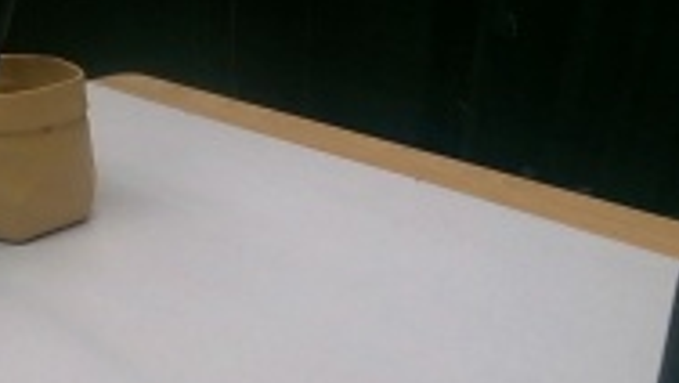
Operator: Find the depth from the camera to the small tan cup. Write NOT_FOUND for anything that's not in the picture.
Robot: 35.3 centimeters.
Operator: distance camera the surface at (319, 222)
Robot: 41.9 centimeters.
